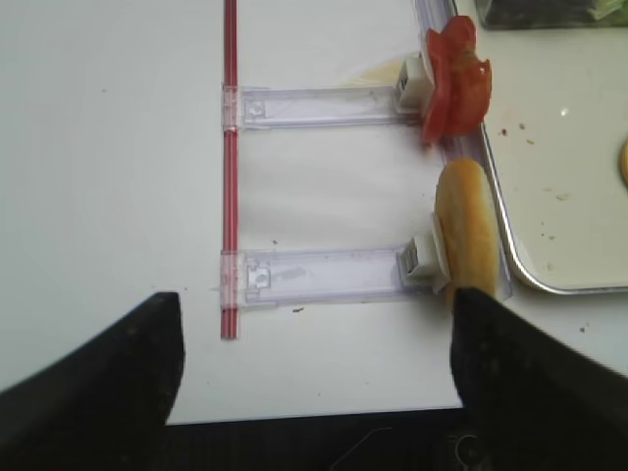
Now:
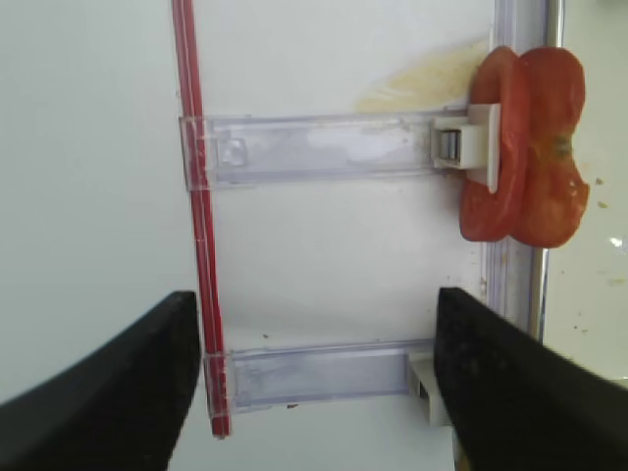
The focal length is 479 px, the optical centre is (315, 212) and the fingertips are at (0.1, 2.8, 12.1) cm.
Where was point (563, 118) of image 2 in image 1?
[465, 39]
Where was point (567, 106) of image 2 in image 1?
[465, 31]
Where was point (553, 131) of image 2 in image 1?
[462, 50]
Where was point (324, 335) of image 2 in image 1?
[325, 239]
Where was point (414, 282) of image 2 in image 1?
[395, 198]
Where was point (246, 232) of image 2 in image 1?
[263, 160]
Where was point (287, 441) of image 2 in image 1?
[292, 346]
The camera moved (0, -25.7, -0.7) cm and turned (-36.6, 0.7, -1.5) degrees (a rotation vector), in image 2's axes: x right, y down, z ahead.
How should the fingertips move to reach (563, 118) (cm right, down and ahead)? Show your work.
Same point in image 1: (465, 39)
Lens distortion: small
Without the rotation = (465, 39) rotated by (36.6, -0.7, 1.5) degrees = (573, -498)
Disparity in y = -498 - 118 = -616 px
Pixels from centre = -498 - 212 = -710 px
Depth = (focal length * move down - pixels from centre * move ahead) / disparity = (479 * (-25.7) - (-710) * (-0.7)) / (-616) = (-12310.3 - 497) / (-616) = -12807.3 / (-616) = 20.8 cm
Right of the camera: about 10.6 cm
Down from the camera: about -4.0 cm
Offset = (right, down, depth) - fingertips = (10.6, -4.0, 20.8) - (0.1, 2.8, 12.1) = (10.5, -6.8, 8.7) cm
Between the fingers? no
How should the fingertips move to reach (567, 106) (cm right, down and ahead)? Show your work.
Same point in image 1: (465, 31)
Lens distortion: small
Without the rotation = (465, 31) rotated by (36.6, -0.7, 1.5) degrees = (578, -521)
Disparity in y = -521 - 106 = -627 px
Pixels from centre = -521 - 212 = -733 px
Depth = (focal length * move down - pixels from centre * move ahead) / disparity = (479 * (-25.7) - (-733) * (-0.7)) / (-627) = (-12310.3 - 513.1) / (-627) = -12823.4 / (-627) = 20.5 cm
Right of the camera = (x - centre x) * depth / focal length = (567 - 315) * 20.5 / 479 = 10.8 cm
Down from the camera = (y - centre y) * depth / focal length = (106 - 212) * 20.5 / 479 = -4.5 cm
Offset = (right, down, depth) - fingertips = (10.8, -4.5, 20.5) - (0.1, 2.8, 12.1) = (10.7, -7.3, 8.4) cm
Between the fingers? no
